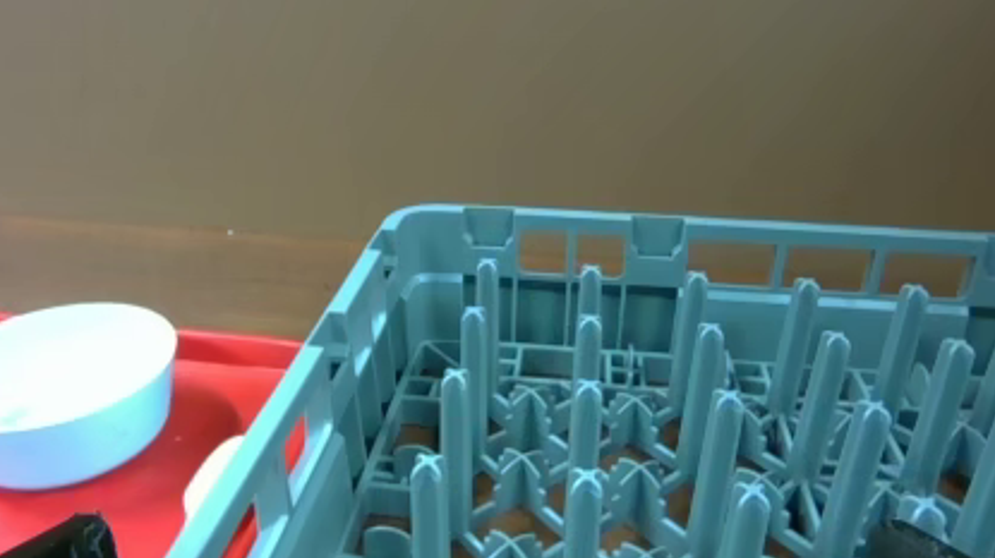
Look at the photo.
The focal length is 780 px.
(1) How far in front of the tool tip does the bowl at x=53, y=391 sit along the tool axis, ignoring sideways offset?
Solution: 284 mm
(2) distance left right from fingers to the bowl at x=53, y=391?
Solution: 240 mm to the left
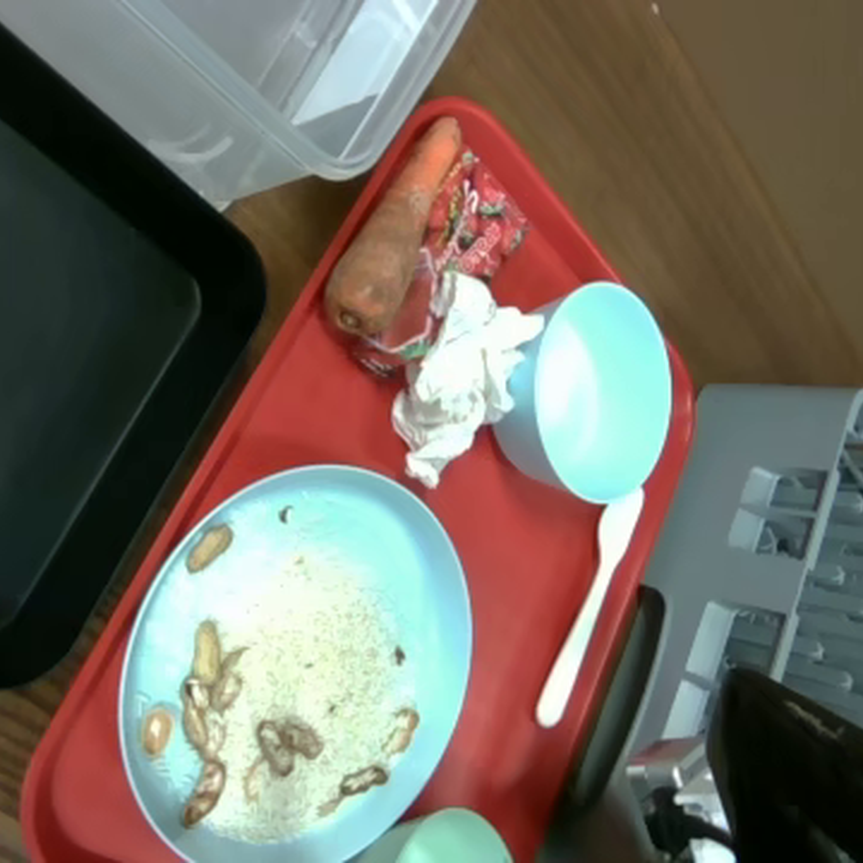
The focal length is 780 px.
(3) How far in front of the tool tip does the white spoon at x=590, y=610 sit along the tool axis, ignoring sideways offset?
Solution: 308 mm
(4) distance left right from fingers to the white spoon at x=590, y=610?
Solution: 153 mm to the right
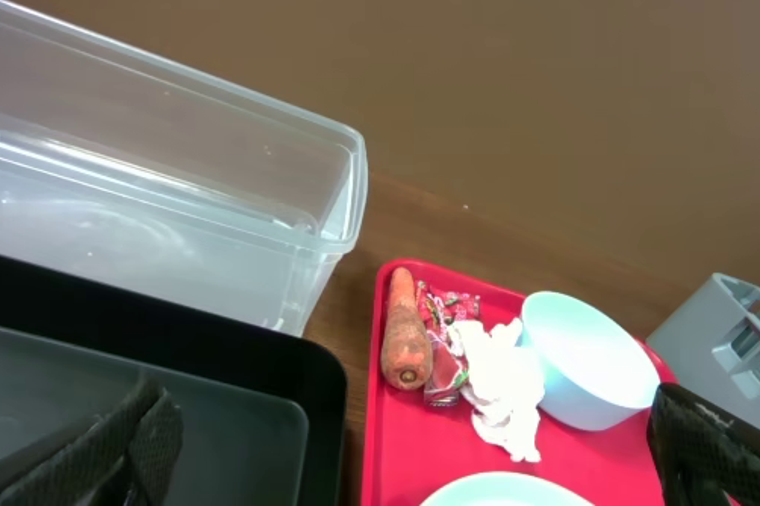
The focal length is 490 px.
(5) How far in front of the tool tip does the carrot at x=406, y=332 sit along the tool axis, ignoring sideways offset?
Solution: 195 mm
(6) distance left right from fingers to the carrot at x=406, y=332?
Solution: 5 mm to the left
